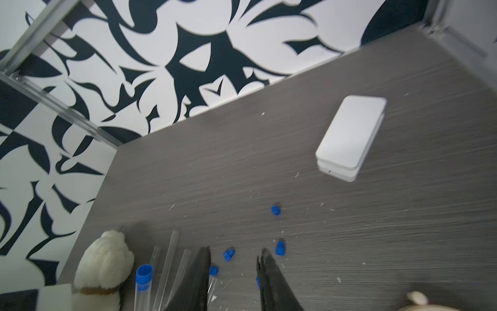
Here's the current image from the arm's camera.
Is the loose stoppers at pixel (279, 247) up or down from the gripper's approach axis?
down

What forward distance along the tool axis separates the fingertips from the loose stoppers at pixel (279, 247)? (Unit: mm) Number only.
147

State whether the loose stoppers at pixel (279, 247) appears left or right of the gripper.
right

